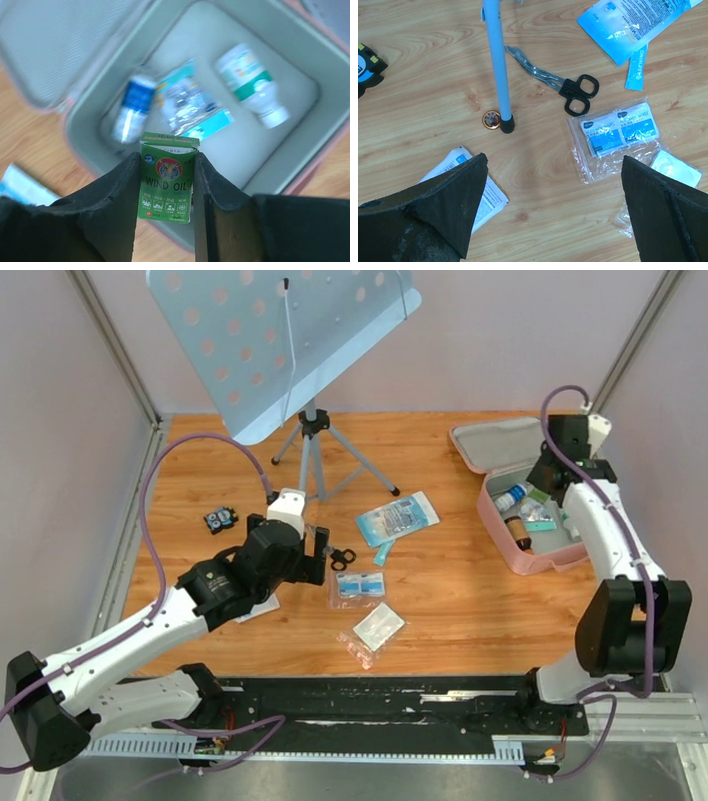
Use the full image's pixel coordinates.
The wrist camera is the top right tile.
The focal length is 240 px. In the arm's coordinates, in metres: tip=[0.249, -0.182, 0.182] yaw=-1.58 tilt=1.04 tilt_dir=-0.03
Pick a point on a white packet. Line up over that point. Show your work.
White packet: pixel (676, 168)
Going straight down, the gripper lands at: (547, 165)
Gap right in the picture ≈ 0.173 m
Gap up in the picture ≈ -0.002 m
Picture right, in the arm's axes = (cos(yaw), sin(yaw)) = (cos(-1.58), sin(-1.58)) = (-0.009, -1.000)
Picture up, in the arm's axes = (-sin(yaw), cos(yaw)) = (1.000, -0.009)
Move = gap right × picture right + gap up × picture up = 0.173 × (-0.009, -1.000) + (-0.002) × (1.000, -0.009) = (-0.004, -0.173) m
Goal = tip + move = (0.249, -0.182) + (-0.004, -0.173) = (0.245, -0.355) m
Length of the move = √((-0.004)² + (-0.173)²) = 0.173 m
Lined up before the move (within 0.02 m)? 0.173 ≥ 0.02, so no
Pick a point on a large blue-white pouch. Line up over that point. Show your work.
Large blue-white pouch: pixel (631, 22)
Going straight down, the gripper lands at: (547, 165)
Gap right in the picture ≈ 0.115 m
Gap up in the picture ≈ 0.205 m
Picture right, in the arm's axes = (cos(yaw), sin(yaw)) = (cos(-1.58), sin(-1.58)) = (-0.009, -1.000)
Picture up, in the arm's axes = (-sin(yaw), cos(yaw)) = (1.000, -0.009)
Move = gap right × picture right + gap up × picture up = 0.115 × (-0.009, -1.000) + 0.205 × (1.000, -0.009) = (0.204, -0.117) m
Goal = tip + move = (0.249, -0.182) + (0.204, -0.117) = (0.453, -0.299) m
Length of the move = √(0.204² + (-0.117)²) = 0.235 m
Lined up before the move (within 0.02 m)? 0.235 ≥ 0.02, so no
